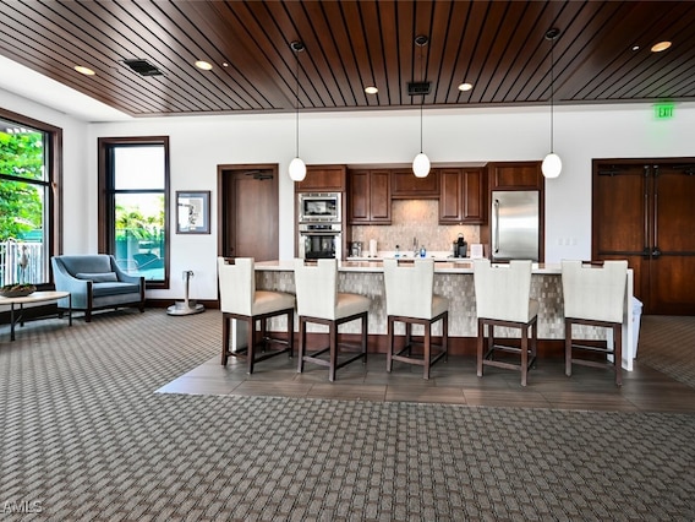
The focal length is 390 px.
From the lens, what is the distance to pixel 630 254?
6164 mm

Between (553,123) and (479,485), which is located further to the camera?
(553,123)

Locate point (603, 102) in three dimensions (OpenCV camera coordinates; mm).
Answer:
(3351, -2071, 5097)

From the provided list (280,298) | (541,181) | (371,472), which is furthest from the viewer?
(541,181)

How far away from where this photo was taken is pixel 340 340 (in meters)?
4.08

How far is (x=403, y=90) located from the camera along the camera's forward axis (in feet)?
15.4

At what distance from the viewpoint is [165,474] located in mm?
1895

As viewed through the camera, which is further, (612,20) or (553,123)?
(553,123)

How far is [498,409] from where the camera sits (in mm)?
2642

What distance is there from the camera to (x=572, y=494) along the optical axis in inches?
68.6

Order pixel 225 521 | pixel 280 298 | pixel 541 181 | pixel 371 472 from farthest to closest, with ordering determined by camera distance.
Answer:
1. pixel 541 181
2. pixel 280 298
3. pixel 371 472
4. pixel 225 521

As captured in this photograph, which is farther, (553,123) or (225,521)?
(553,123)

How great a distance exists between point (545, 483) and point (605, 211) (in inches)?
224

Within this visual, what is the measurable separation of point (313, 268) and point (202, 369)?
1389 mm

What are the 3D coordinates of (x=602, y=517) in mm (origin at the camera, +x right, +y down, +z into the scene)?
(1039, 1044, 1587)

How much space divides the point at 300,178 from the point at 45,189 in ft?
15.0

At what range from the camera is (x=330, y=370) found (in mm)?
3239

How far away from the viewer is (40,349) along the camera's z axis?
165 inches

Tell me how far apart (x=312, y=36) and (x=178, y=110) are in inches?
121

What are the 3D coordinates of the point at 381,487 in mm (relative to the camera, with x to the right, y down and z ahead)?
(155, 1041, 1803)

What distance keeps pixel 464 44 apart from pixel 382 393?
3127 mm

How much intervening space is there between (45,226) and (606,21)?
25.8ft

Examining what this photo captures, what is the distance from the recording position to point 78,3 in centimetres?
304
